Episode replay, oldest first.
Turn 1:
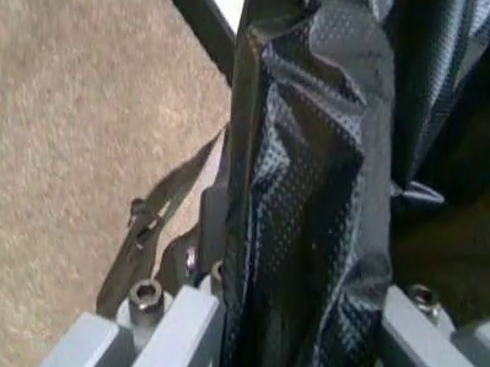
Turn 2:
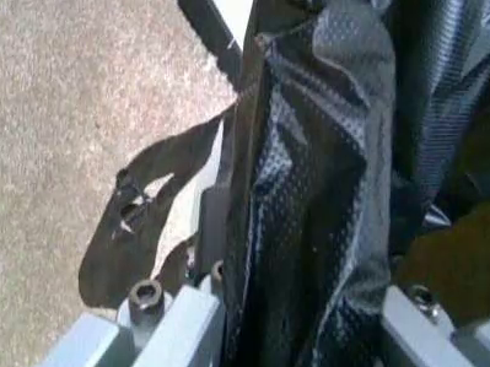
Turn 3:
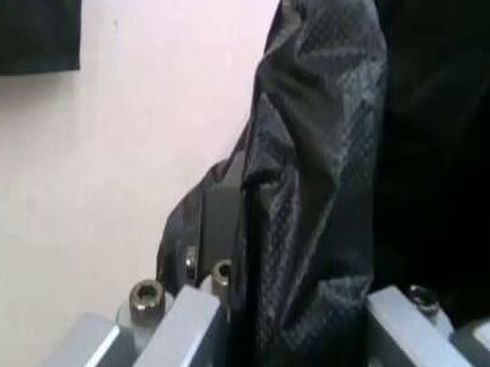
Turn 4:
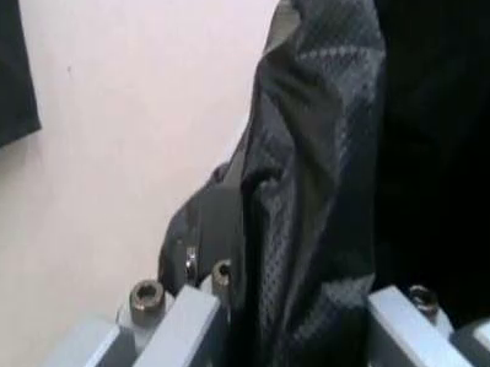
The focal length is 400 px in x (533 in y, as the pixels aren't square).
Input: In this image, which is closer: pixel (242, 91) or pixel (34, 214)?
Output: pixel (34, 214)
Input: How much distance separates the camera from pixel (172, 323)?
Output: 0.080m
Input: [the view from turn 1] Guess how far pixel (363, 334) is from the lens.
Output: 0.079m
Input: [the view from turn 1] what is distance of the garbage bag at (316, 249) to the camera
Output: 0.078m
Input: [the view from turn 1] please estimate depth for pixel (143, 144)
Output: 0.479m
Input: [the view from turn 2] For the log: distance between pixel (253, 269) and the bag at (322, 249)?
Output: 0.015m
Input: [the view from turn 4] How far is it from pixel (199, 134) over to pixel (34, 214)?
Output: 0.311m
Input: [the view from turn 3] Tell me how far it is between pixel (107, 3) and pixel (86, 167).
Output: 0.156m
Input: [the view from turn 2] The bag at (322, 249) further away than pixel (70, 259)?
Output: nope
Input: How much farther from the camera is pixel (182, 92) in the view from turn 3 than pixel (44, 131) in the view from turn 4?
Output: 0.146m
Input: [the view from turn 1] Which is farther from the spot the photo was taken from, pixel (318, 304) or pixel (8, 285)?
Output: pixel (8, 285)
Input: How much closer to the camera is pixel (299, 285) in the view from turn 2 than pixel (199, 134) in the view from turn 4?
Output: 0.622m
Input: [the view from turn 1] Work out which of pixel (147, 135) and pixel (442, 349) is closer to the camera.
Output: pixel (442, 349)
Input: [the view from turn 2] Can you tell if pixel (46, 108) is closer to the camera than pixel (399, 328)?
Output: nope
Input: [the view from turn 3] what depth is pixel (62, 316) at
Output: 0.525m
